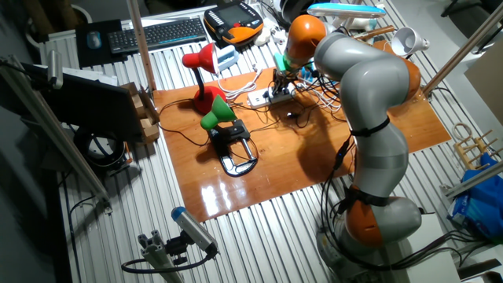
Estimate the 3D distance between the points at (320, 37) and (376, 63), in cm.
33.6
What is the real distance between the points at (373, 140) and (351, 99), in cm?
12.3
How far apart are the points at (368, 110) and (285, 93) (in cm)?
61.0
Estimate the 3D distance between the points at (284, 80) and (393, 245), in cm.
74.0
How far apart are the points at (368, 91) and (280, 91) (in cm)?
67.2
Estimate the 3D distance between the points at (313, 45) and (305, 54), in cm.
5.0
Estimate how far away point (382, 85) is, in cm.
86.7
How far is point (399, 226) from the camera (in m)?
0.949
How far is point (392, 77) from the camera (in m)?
0.871
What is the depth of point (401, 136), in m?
0.923
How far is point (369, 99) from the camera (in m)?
0.872
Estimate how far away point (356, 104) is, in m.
0.884
